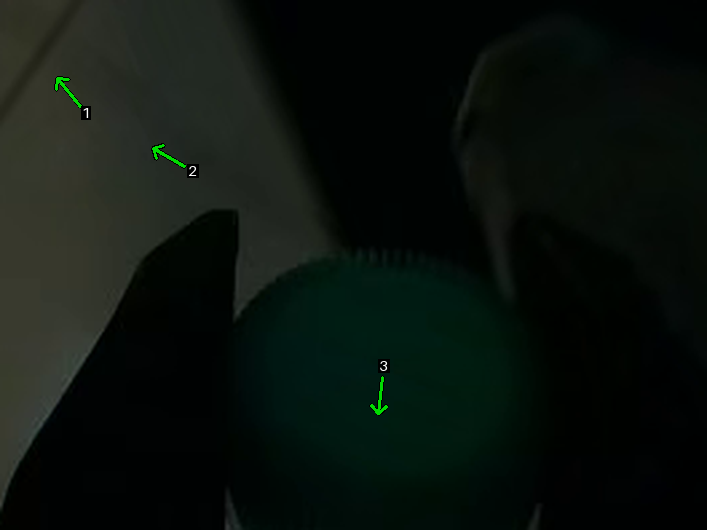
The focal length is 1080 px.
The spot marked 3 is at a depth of 8.7 cm.
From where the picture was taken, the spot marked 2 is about 58.3 cm away.
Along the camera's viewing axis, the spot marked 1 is 57.0 cm out.
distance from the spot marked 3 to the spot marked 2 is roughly 51.4 cm
